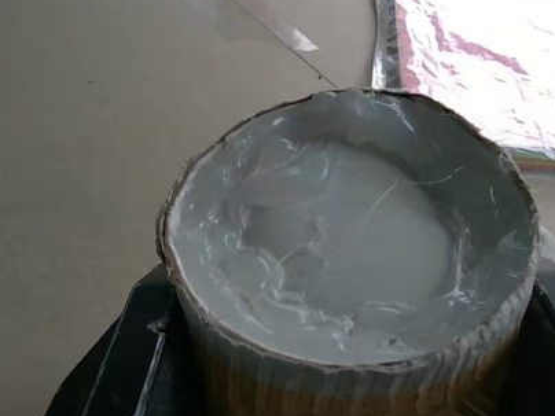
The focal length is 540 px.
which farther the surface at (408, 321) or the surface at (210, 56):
The surface at (210, 56)
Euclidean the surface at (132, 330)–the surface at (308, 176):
0.03 metres
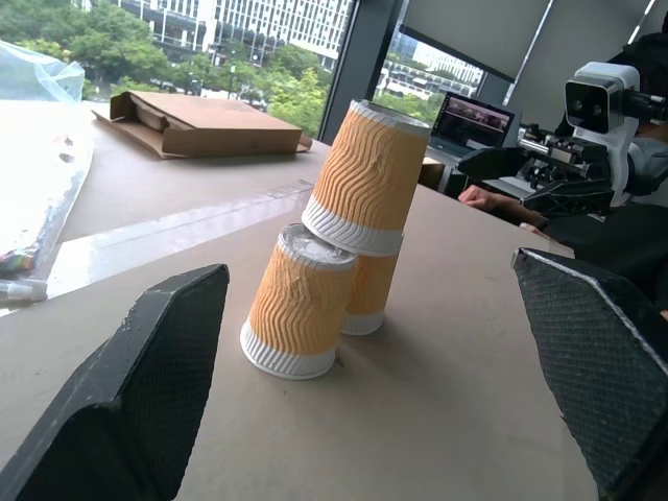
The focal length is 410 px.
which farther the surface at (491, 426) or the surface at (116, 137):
The surface at (116, 137)
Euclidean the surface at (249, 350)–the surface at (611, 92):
0.35 metres
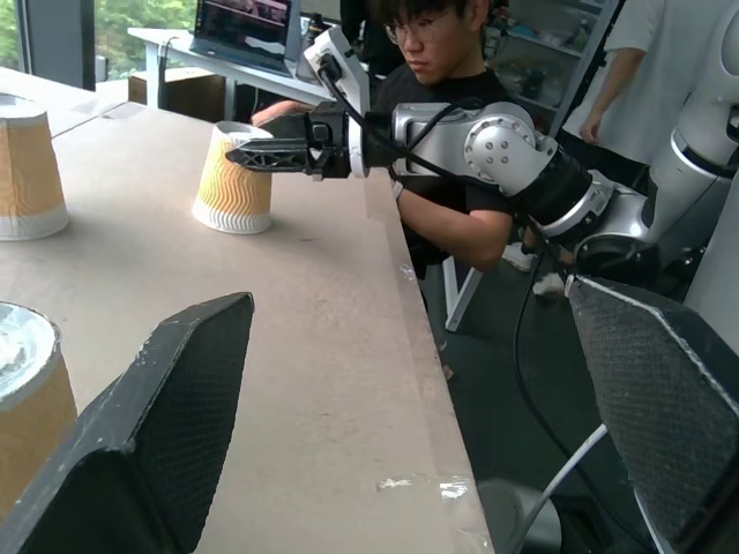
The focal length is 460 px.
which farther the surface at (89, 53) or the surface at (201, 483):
The surface at (89, 53)
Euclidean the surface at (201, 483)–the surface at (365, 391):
0.22 metres
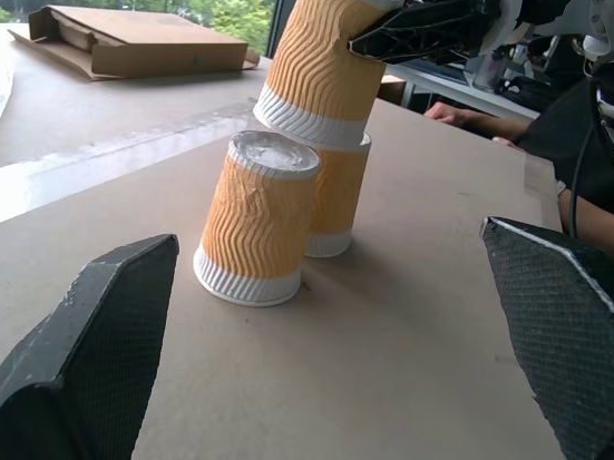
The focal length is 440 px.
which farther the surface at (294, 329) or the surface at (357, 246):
The surface at (357, 246)
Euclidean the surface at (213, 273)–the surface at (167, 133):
0.23 metres
